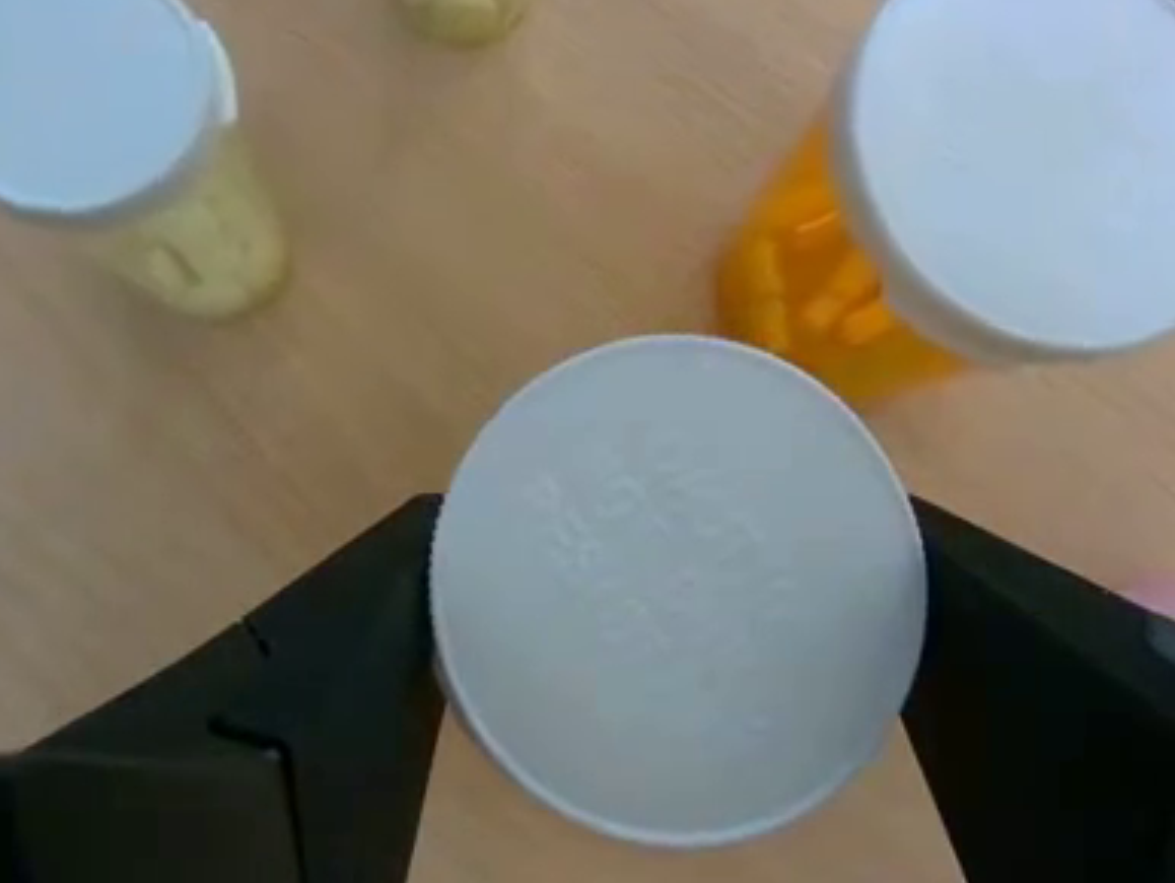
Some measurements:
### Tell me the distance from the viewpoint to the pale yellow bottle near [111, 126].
About 9.3 centimeters

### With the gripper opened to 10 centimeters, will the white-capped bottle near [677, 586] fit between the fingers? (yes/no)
Yes

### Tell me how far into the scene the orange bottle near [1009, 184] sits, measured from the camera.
About 9.9 centimeters

